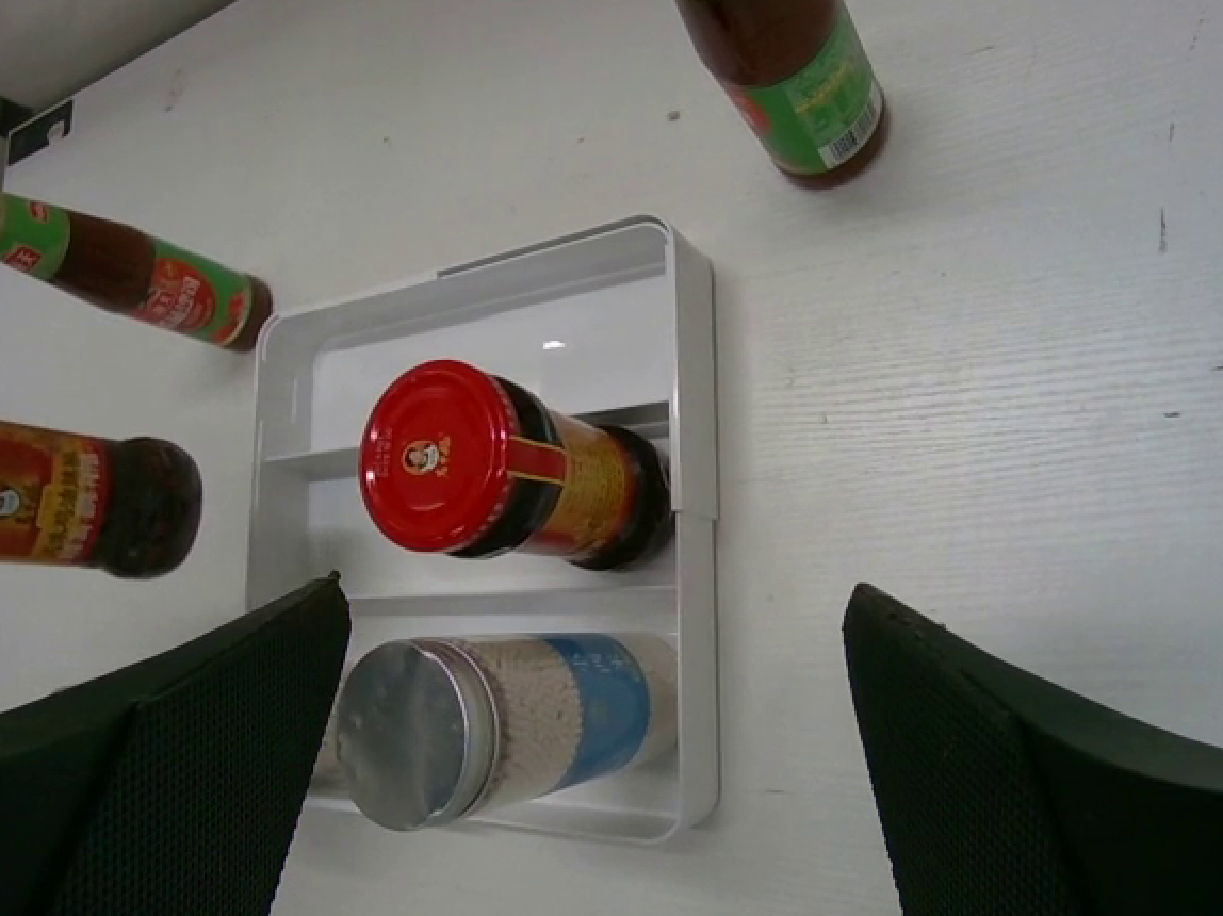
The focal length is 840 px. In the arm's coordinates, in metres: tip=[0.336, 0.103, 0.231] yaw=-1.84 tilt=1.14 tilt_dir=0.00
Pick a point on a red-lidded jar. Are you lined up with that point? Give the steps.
Red-lidded jar: pixel (469, 469)
Where the gripper would land, going straight down: (886, 637)
Gap right in the image ≈ -0.097 m
Gap up in the image ≈ 0.051 m
Image right, in the arm's axes = (cos(yaw), sin(yaw)) = (cos(-1.84), sin(-1.84)) = (-0.266, -0.964)
Image up, in the arm's axes = (-sin(yaw), cos(yaw)) = (0.964, -0.266)
Move = gap right × image right + gap up × image up = -0.097 × (-0.266, -0.964) + 0.051 × (0.964, -0.266) = (0.075, 0.080) m
Goal = tip + move = (0.336, 0.103) + (0.075, 0.080) = (0.411, 0.183) m
Distance to move = √(0.075² + 0.080²) = 0.110 m
Lined up (within 0.02 m)? 0.110 ≥ 0.02, so no
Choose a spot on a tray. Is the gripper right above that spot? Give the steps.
Tray: pixel (597, 316)
Where the gripper would land, going straight down: (886, 637)
Gap right in the image ≈ -0.131 m
Gap up in the image ≈ 0.159 m
Image right, in the arm's axes = (cos(yaw), sin(yaw)) = (cos(-1.84), sin(-1.84)) = (-0.266, -0.964)
Image up, in the arm's axes = (-sin(yaw), cos(yaw)) = (0.964, -0.266)
Move = gap right × image right + gap up × image up = -0.131 × (-0.266, -0.964) + 0.159 × (0.964, -0.266) = (0.188, 0.084) m
Goal = tip + move = (0.336, 0.103) + (0.188, 0.084) = (0.524, 0.187) m
Distance to move = √(0.188² + 0.084²) = 0.206 m
Lined up (within 0.02 m)? 0.206 ≥ 0.02, so no
